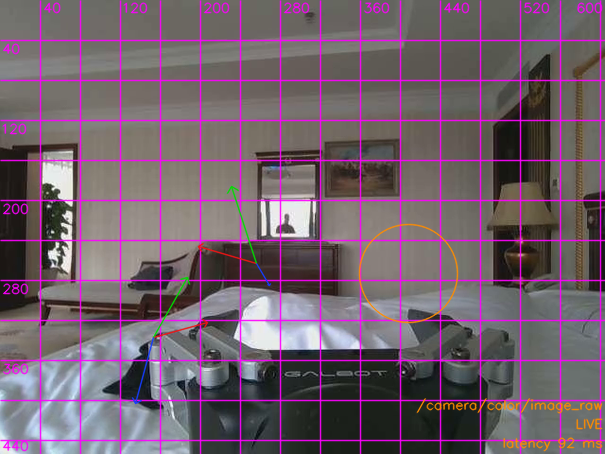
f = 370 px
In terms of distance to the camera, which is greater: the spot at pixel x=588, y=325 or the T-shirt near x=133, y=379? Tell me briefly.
That would be the spot at pixel x=588, y=325.
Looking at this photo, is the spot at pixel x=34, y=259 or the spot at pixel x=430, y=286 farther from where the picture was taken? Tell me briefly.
The spot at pixel x=34, y=259 sits farther back.
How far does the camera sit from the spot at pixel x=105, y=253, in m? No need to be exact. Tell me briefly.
It's roughly 4.5 metres from the lens.
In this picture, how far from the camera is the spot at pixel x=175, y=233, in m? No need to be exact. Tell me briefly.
4.4 metres from the camera.
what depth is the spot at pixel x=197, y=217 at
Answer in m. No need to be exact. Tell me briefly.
4.3 metres from the camera.
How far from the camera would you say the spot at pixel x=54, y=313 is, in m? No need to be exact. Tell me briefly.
It's 4.4 metres away.
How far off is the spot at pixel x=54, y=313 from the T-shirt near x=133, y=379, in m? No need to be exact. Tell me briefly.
Roughly 4.5 metres.
